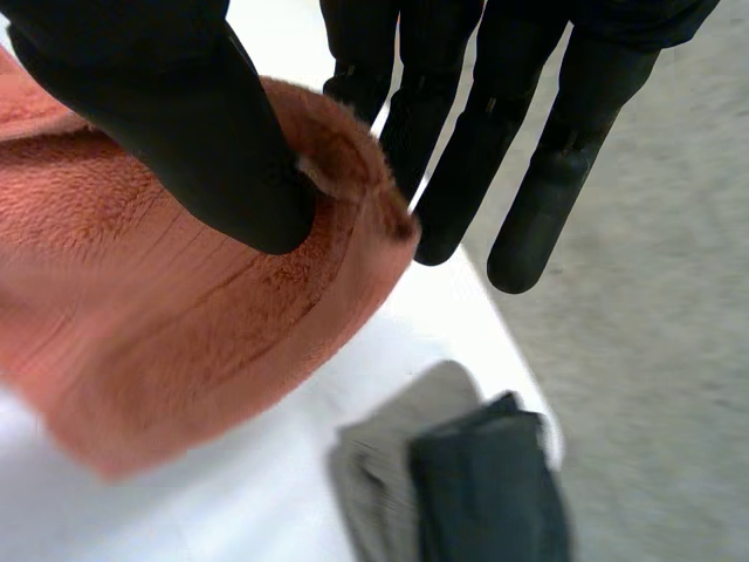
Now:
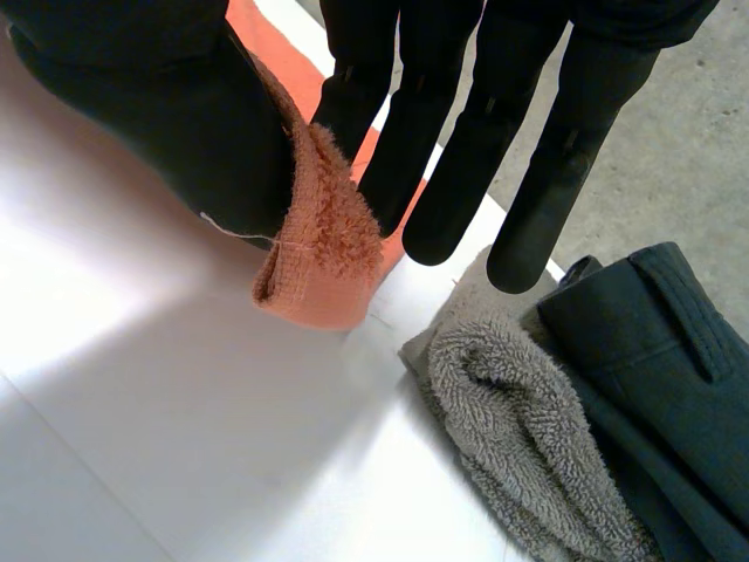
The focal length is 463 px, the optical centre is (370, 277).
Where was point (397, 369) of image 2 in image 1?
[328, 438]
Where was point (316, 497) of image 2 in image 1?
[245, 501]
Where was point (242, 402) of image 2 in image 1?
[224, 440]
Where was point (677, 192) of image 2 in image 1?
[634, 348]
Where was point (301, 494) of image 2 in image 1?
[238, 498]
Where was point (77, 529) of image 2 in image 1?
[134, 484]
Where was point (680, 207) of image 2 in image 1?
[634, 360]
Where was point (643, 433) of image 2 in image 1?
[434, 531]
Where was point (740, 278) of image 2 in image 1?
[667, 433]
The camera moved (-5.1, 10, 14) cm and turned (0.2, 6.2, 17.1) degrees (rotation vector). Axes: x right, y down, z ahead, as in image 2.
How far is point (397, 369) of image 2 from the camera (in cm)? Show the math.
Same point in image 1: (328, 438)
Lens distortion: small
With the camera's turn undone = (328, 438) rotated by (-0.2, -6.2, -17.1) degrees = (328, 454)
Shift in y = 454 - 369 = 85 px
Pixels from centre = 454 - 277 = 177 px
Depth = (focal length * move down - pixels from centre * move ahead) / shift = (463 * 10 - 177 * 14) / 85 = (4630 - 2478) / 85 = 2152 / 85 = 25.3 cm
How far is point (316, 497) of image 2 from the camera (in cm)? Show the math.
Same point in image 1: (245, 501)
Lens distortion: small
With the camera's turn undone = (245, 501) rotated by (-0.2, -6.2, -17.1) degrees = (265, 544)
Shift in x = 265 - 316 = -51 px
Pixels from centre = 265 - 370 = -105 px
Depth = (focal length * move right - pixels from centre * move ahead) / shift = (463 * (-5.1) - (-105) * 14) / (-51) = (-2361.3 - (-1470)) / (-51) = -891.3 / (-51) = 17.5 cm
